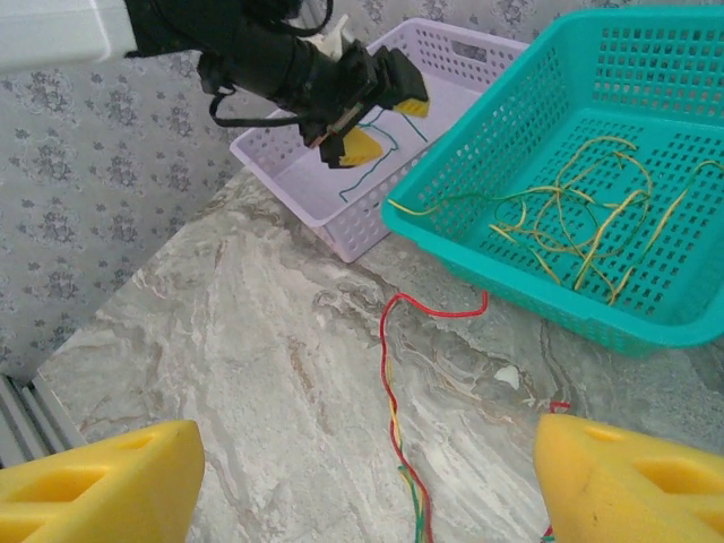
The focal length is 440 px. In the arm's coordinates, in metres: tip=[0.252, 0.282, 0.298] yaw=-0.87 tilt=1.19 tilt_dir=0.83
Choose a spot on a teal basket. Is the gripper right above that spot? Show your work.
Teal basket: pixel (498, 113)
Spot straight below the gripper: below the image
Gap right in the image ≈ 0.088 m
Gap up in the image ≈ 0.381 m
Image right, in the arm's axes = (cos(yaw), sin(yaw)) = (cos(-0.87), sin(-0.87)) = (0.645, -0.764)
Image up, in the arm's axes = (-sin(yaw), cos(yaw)) = (0.764, 0.645)
Move = gap right × image right + gap up × image up = 0.088 × (0.645, -0.764) + 0.381 × (0.764, 0.645) = (0.348, 0.179) m
Target = tip + move = (0.252, 0.282) + (0.348, 0.179) = (0.600, 0.461) m
Length of the move = √(0.348² + 0.179²) = 0.391 m
Lined up (within 0.02 m)? 0.391 ≥ 0.02, so no
